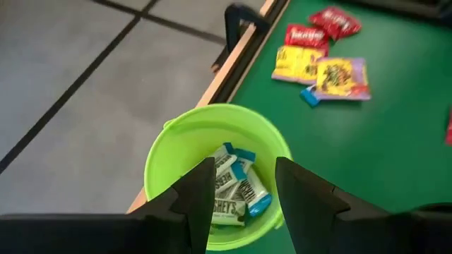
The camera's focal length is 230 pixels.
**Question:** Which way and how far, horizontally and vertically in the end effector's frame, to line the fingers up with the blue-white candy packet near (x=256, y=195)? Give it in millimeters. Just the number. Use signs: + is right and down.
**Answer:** (24, 111)

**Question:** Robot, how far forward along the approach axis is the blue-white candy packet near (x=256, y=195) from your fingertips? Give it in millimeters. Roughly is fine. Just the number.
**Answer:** 131

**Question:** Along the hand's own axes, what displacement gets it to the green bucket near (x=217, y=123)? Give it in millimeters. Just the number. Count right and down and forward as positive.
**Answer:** (-23, 34, 168)

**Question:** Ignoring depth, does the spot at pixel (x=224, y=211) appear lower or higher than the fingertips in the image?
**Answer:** lower

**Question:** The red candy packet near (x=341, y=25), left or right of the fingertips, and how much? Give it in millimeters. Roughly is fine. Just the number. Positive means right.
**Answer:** 203

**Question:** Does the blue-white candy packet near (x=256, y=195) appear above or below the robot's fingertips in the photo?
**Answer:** below

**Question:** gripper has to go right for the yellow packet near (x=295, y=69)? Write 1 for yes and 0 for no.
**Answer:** 1

